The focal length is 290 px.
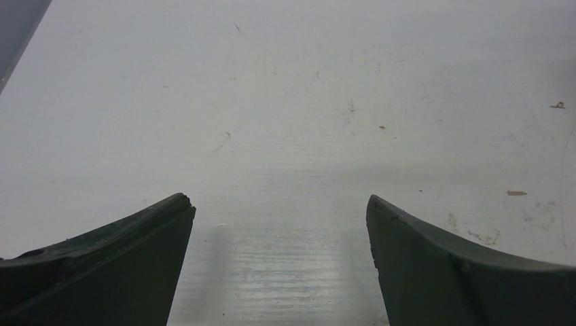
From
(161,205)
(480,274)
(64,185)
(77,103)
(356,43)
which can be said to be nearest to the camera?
(480,274)

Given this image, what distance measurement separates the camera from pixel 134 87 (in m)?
0.240

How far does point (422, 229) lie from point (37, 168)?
0.248 meters

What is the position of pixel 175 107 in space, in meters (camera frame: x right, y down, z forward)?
(-0.087, -0.046, 0.230)

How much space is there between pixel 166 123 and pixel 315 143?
0.114 metres

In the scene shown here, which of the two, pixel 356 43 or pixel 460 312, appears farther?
pixel 356 43

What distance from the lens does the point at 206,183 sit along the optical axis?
0.201 meters

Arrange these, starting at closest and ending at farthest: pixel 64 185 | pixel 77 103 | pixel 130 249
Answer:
pixel 130 249 → pixel 64 185 → pixel 77 103

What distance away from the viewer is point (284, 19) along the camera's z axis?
0.279 metres

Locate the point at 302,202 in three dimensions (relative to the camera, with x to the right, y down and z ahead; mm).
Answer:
(11, 24, 194)

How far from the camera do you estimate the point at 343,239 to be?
7.20 inches

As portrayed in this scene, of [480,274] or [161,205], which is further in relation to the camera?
[161,205]

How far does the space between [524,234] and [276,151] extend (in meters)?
0.168

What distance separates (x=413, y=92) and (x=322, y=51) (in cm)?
8.5

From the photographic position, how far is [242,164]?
20.8cm

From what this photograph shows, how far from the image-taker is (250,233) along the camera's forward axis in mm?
185

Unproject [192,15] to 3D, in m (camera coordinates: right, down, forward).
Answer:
(-0.091, -0.147, 0.282)

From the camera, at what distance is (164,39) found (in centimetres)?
26.7

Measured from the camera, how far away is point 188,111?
0.751 ft

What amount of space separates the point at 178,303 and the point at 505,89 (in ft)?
0.946

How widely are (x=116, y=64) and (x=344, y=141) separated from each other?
8.12 inches

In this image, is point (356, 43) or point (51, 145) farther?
point (356, 43)

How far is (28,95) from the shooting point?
9.33 inches
